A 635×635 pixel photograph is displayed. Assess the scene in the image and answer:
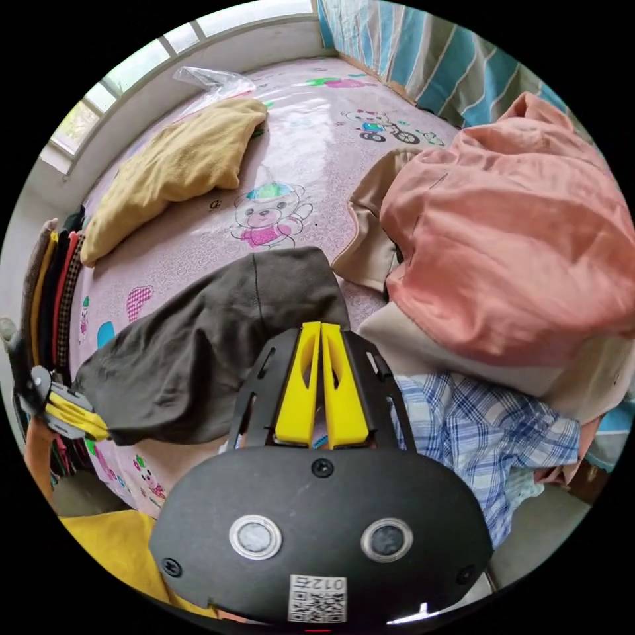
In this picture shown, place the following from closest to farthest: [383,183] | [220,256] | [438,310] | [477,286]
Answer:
[477,286], [438,310], [383,183], [220,256]

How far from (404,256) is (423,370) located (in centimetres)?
12.7

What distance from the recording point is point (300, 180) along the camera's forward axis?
28.3 cm

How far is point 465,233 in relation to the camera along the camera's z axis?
3.49 inches

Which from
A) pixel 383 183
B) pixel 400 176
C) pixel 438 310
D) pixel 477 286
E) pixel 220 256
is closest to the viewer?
pixel 477 286

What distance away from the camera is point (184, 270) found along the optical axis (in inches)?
11.52

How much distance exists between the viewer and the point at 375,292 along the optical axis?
252 mm

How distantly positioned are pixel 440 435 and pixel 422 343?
8.2 centimetres

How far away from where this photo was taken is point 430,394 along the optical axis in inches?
5.30

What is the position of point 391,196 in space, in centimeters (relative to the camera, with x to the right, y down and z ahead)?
(7.6, -13.3, 16.0)

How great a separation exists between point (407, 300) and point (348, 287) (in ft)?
0.415

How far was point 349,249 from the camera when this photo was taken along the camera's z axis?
0.708 feet

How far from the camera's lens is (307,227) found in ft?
0.891

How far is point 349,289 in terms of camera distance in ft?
0.841

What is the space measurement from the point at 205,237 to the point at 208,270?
7.4cm

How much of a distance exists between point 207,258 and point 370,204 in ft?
0.925

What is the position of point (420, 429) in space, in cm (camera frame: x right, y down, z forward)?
(8.1, 8.4, 12.1)

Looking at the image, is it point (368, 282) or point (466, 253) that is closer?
point (466, 253)

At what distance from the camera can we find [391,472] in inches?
1.63

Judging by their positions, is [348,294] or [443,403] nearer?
[443,403]

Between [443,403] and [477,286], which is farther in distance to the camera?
[443,403]

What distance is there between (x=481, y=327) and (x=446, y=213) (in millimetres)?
85

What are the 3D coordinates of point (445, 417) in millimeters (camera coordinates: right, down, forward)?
(113, 83, 131)
